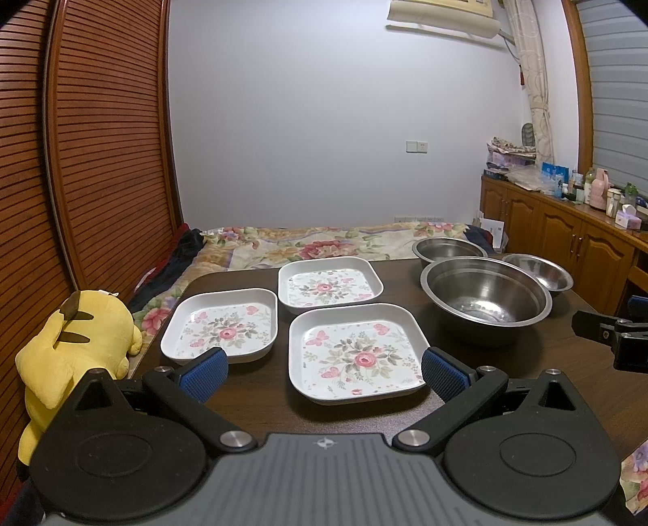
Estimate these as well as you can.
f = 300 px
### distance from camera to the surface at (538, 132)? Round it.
Roughly 165 cm

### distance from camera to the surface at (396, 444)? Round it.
Roughly 6 cm

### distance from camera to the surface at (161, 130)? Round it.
Roughly 111 cm

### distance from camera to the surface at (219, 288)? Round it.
Roughly 50 cm

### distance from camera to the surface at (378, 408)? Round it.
Roughly 26 cm

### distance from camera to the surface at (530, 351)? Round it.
Roughly 31 cm

